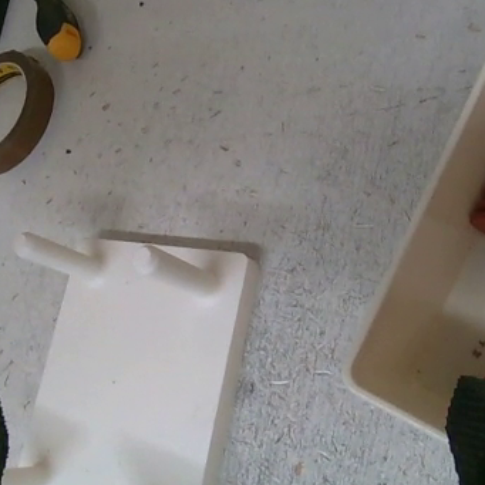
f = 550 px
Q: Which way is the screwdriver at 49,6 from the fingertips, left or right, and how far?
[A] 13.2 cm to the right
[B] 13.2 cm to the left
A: [B] 13.2 cm to the left
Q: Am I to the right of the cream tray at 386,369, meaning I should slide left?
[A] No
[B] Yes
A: [A] No
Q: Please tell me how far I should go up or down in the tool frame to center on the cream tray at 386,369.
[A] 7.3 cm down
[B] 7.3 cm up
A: [A] 7.3 cm down
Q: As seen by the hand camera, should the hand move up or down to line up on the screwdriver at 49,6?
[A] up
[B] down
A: [A] up
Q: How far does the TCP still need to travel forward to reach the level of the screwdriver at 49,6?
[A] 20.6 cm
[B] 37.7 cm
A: [B] 37.7 cm
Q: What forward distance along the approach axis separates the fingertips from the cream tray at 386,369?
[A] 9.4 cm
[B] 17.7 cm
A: [A] 9.4 cm
